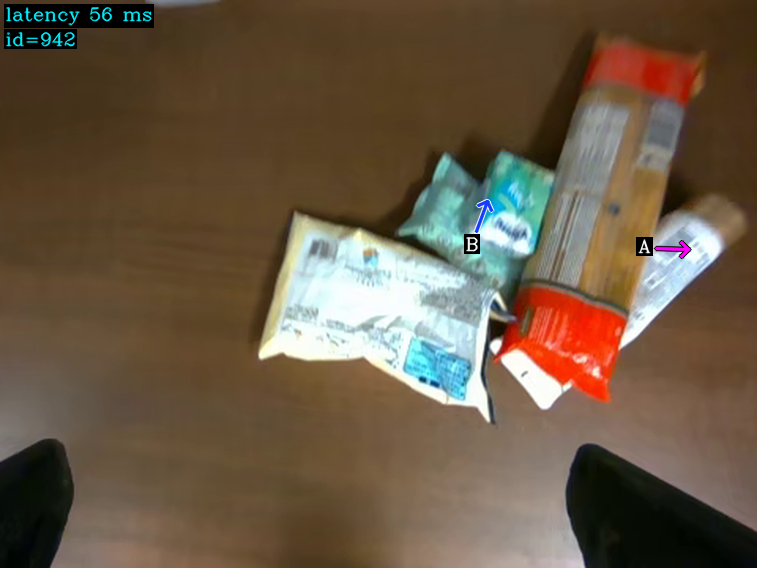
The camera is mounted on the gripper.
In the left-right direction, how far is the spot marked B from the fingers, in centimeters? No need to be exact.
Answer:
14 centimetres to the right.
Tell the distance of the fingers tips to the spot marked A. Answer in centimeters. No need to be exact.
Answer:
42 centimetres.
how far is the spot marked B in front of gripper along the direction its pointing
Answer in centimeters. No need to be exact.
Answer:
33 centimetres.
